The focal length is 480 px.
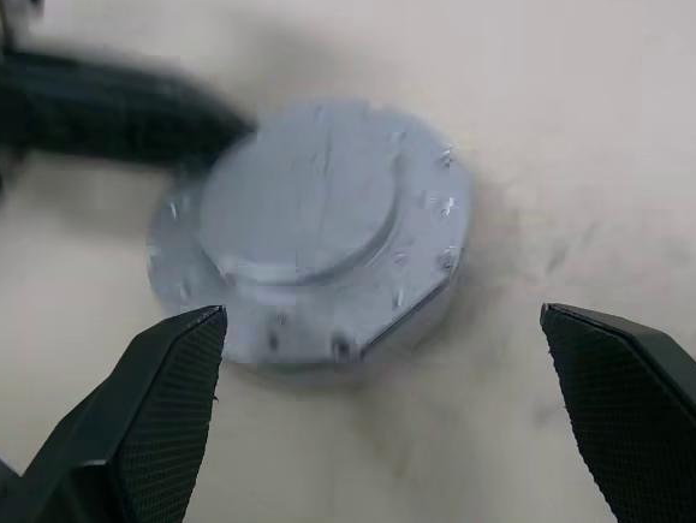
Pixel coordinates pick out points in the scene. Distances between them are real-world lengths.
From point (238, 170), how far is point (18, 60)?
64 mm

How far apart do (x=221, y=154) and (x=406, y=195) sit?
2.27 inches

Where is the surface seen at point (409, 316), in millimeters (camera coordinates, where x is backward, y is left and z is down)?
(-122, -16, 14)

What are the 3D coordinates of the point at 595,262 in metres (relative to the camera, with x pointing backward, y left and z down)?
(-0.150, -0.077, 0.000)

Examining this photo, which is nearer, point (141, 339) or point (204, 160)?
point (141, 339)

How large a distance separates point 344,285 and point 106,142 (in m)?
0.081

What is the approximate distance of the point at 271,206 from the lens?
0.431 ft

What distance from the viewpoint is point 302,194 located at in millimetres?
132

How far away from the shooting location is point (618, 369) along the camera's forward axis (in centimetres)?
7.6

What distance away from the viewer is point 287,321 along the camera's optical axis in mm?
119

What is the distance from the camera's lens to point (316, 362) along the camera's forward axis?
4.47 inches

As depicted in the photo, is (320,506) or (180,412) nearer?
(180,412)

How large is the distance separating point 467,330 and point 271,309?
0.201 ft

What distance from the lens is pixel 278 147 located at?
14.1 cm

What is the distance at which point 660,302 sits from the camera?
0.464 ft

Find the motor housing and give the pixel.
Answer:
(424, 322)

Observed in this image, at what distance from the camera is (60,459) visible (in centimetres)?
5.4
